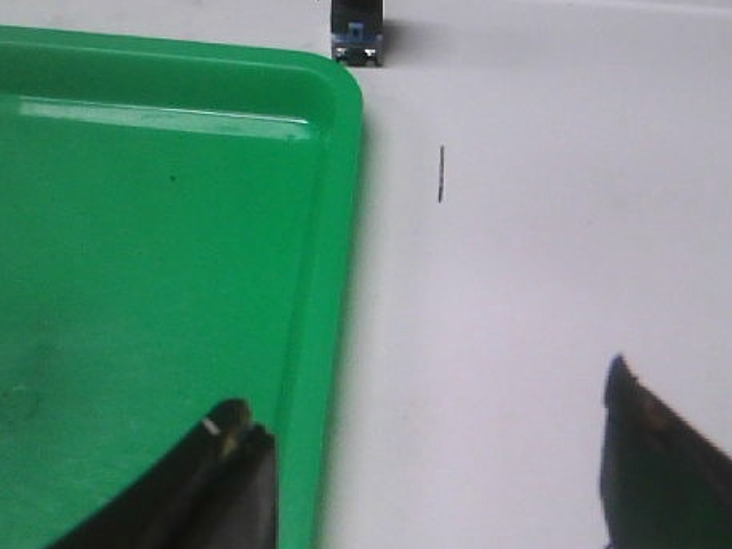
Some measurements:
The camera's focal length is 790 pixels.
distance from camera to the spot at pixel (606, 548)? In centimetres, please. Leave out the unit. 31.9
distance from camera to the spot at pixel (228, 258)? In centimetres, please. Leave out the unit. 38.4
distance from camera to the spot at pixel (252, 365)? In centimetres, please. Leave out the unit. 35.7
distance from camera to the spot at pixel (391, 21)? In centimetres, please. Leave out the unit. 47.3
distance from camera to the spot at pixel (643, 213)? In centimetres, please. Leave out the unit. 40.3
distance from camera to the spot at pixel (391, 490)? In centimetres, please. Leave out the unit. 33.0
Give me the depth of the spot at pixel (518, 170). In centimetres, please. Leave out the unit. 41.6
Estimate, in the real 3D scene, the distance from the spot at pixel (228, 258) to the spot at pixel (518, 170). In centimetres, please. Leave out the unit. 15.8
